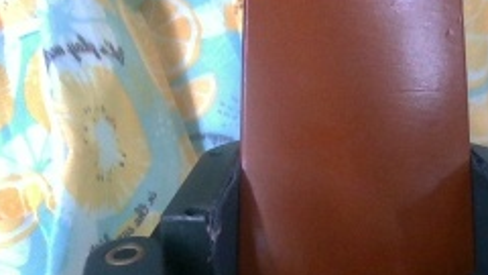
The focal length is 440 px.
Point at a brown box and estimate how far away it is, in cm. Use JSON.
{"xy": [356, 66], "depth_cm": 8.7}
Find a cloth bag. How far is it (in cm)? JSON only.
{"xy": [80, 117], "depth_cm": 12.8}
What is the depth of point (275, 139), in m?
0.09
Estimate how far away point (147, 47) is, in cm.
18.5
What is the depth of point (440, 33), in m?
0.09
